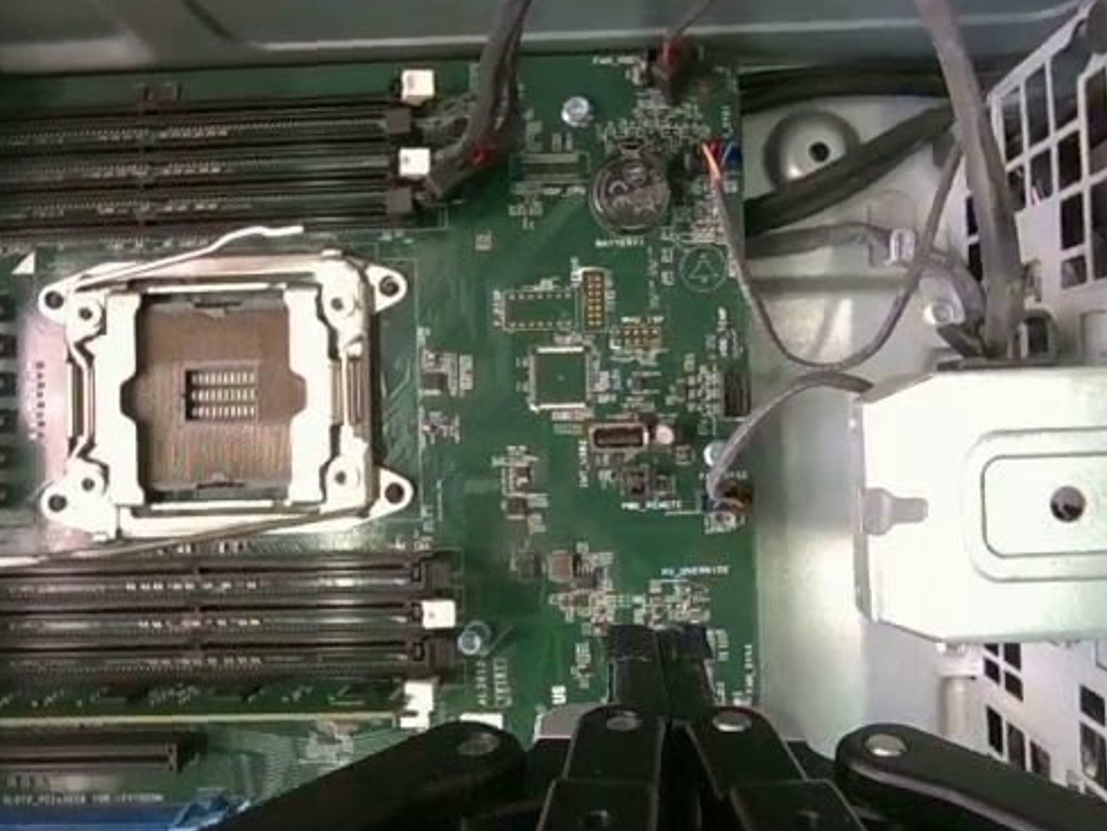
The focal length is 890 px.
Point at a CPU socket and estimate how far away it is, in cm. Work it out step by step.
Position in the image: (222, 383)
Edge pixels: (70, 399), (373, 390)
Size in the image = sqrt((373 - 70)**2 + (399 - 390)**2) = 303 px
Physical size ~ 8.4 cm
Distance = focal length * physical size / size in the image = 890 * 8.4 / 303 = 24.7 cm
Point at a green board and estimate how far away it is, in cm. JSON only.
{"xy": [544, 327], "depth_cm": 24.3}
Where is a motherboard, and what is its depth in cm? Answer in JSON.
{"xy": [286, 467], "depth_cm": 24.0}
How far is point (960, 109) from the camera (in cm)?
16.0
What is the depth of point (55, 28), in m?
0.228
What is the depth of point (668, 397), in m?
0.242
